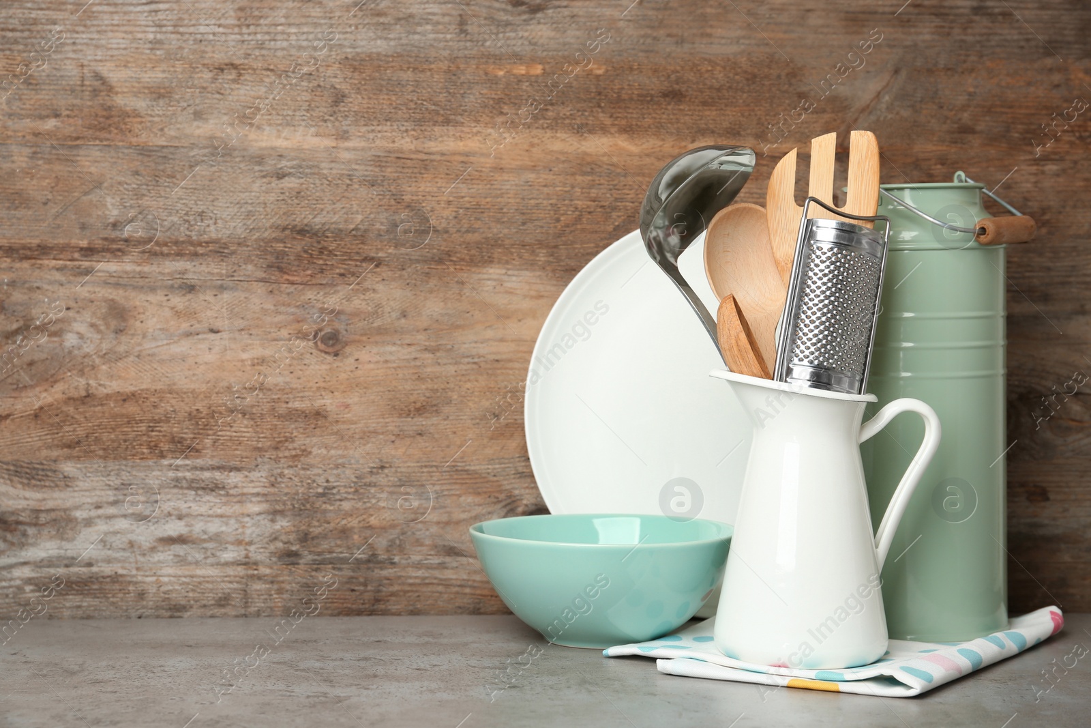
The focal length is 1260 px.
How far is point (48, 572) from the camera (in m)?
1.019
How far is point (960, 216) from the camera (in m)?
0.910
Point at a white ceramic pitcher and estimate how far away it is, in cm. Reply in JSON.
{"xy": [810, 529], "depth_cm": 83.3}
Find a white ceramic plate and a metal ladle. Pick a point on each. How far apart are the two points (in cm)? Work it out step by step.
White ceramic plate: pixel (634, 396), depth ≈ 101.9 cm
Metal ladle: pixel (691, 209), depth ≈ 88.8 cm
Difference across the image ≈ 13.9 cm
Depth difference = 101.9 − 88.8 = 13.1 cm
Straight-line distance = √(difference across the image² + depth difference²) = √(13.9² + 13.1²) = 19.1 cm
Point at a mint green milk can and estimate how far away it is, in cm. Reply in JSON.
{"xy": [968, 409], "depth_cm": 91.2}
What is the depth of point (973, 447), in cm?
91.2
